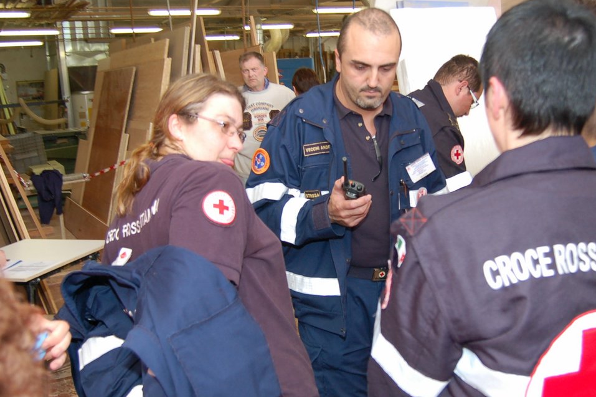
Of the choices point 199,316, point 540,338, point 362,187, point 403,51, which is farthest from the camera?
point 403,51

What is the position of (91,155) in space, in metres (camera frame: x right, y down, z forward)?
(-2.70, -0.57, 8.36)

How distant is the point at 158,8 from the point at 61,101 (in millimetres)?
3925

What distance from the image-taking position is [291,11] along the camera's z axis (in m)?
18.9

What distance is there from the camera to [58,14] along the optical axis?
14289 mm

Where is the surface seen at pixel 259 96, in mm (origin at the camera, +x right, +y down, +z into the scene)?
(-384, -1042, 6319)

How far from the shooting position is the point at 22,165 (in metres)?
10.6

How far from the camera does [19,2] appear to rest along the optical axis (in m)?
15.8

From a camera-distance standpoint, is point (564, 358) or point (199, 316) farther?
point (199, 316)

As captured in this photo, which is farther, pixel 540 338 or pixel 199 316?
pixel 199 316

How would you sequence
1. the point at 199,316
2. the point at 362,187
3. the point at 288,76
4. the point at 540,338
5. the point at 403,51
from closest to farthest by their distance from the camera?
1. the point at 540,338
2. the point at 199,316
3. the point at 362,187
4. the point at 403,51
5. the point at 288,76

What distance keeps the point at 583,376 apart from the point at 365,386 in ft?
4.96

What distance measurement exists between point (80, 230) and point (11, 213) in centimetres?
252

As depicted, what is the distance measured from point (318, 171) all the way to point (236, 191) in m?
0.92

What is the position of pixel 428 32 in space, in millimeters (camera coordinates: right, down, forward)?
(826, -1049, 3832)

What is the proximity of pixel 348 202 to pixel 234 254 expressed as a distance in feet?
2.44

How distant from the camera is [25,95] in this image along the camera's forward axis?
18.8 m

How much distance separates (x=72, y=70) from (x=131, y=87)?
13.0m

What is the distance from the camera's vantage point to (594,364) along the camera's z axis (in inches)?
45.2

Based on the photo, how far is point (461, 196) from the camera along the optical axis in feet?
3.87

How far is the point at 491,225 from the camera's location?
112 cm

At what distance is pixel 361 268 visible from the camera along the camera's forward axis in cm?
258

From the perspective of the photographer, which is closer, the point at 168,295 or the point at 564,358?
the point at 564,358
